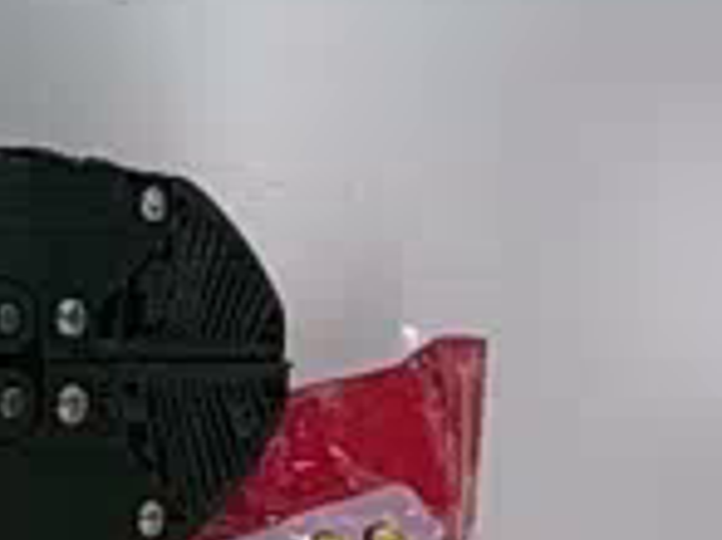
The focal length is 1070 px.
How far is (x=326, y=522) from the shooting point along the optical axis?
277 millimetres

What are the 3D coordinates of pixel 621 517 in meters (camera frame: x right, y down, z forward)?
(0.096, 0.092, 0.381)

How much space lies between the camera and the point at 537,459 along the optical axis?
0.354 meters

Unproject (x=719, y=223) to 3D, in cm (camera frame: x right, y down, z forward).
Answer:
(16.8, -2.3, 48.3)

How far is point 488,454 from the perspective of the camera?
1.106 feet

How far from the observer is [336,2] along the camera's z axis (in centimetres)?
33.2

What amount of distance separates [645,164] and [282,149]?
19.7cm

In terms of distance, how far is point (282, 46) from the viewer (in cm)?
31.2

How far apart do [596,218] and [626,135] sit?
5.0cm

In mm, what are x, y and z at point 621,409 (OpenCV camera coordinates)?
(99, 53, 395)

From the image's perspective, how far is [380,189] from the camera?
1.073 feet

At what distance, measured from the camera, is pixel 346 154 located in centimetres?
32.0

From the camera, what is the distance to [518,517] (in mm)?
341

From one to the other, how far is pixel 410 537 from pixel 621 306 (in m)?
0.157

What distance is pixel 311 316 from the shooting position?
0.299 meters

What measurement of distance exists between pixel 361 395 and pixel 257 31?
0.335ft
